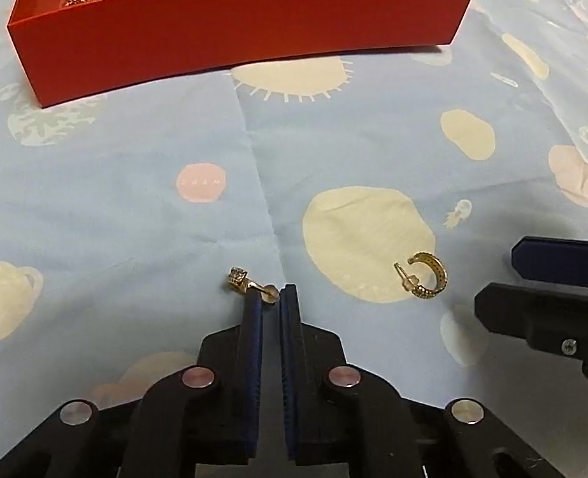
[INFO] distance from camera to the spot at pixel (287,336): 98 millimeters
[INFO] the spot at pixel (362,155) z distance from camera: 167 millimeters
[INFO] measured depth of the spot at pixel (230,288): 131 millimeters
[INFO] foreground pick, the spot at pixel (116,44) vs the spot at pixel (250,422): the spot at pixel (250,422)
